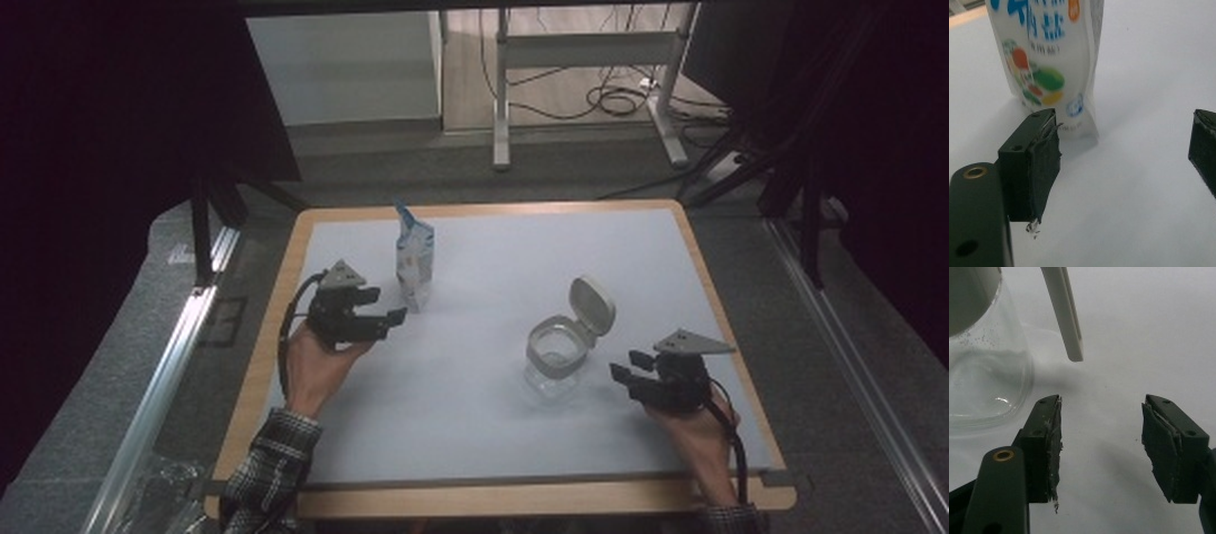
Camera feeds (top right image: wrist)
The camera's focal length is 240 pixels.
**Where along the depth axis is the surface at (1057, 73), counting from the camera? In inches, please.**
5.9 in

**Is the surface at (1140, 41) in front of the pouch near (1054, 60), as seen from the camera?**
No

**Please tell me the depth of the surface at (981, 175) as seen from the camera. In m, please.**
0.075 m

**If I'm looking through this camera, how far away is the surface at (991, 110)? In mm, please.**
229 mm

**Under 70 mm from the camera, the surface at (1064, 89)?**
No

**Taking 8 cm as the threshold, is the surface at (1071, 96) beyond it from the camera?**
Yes

